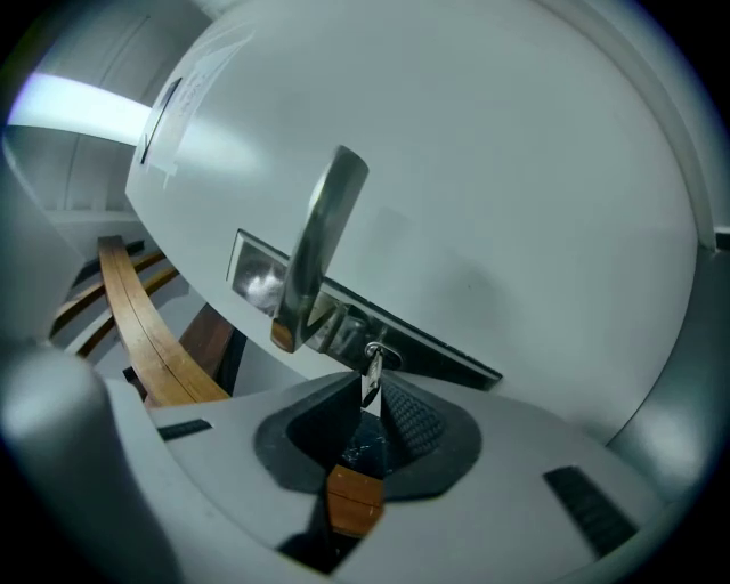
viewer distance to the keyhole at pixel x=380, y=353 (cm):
15.3
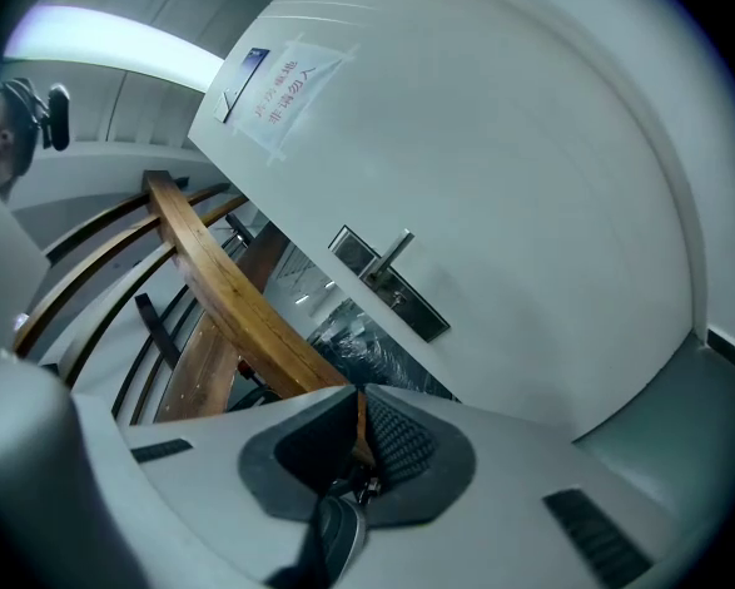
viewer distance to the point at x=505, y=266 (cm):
34.8
